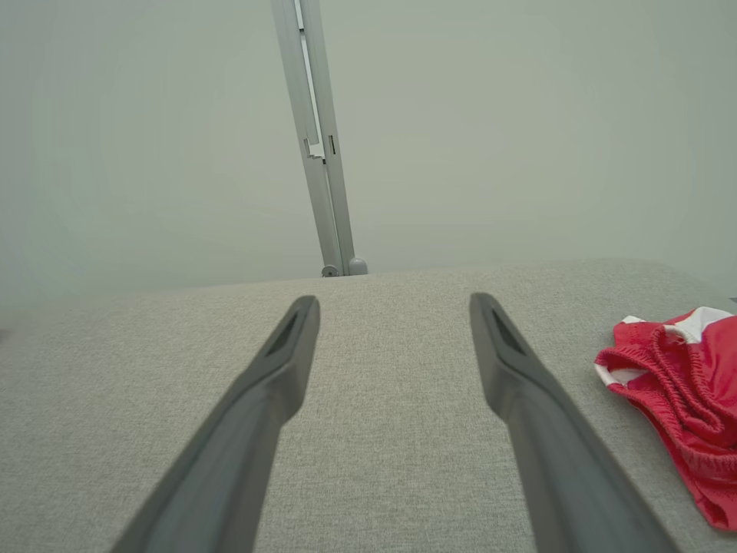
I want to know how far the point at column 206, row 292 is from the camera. 51.5 cm.
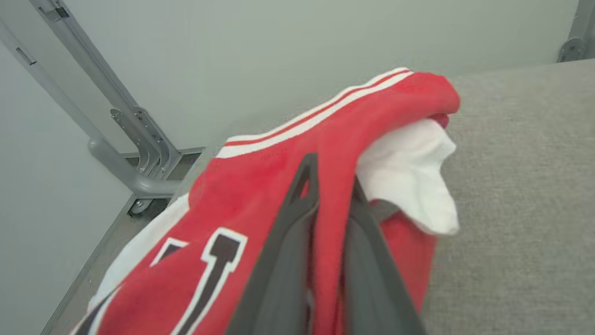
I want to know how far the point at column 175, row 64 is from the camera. 63.6 cm.
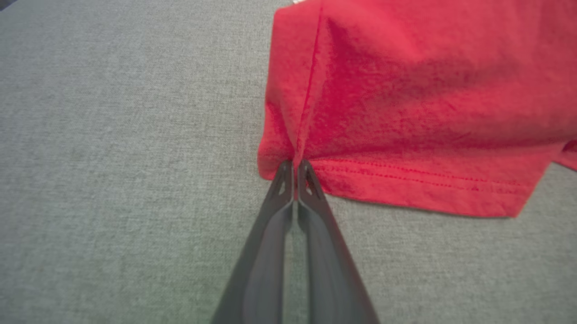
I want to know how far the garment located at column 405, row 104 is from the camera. 9.3 cm.
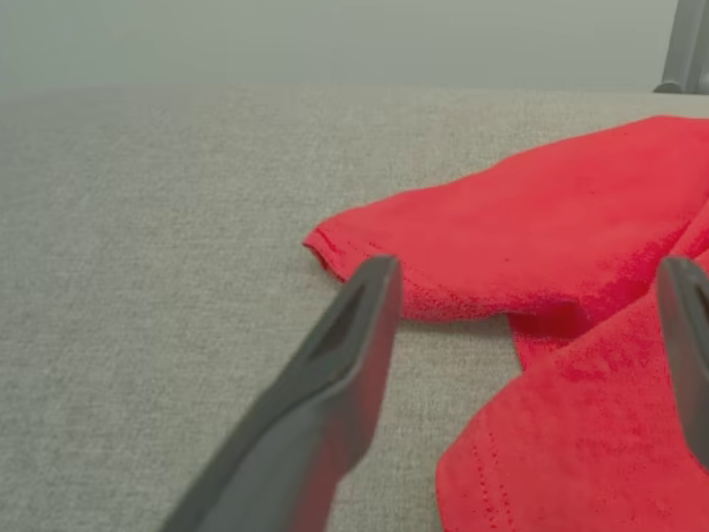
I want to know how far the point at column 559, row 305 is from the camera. 21.6 cm.
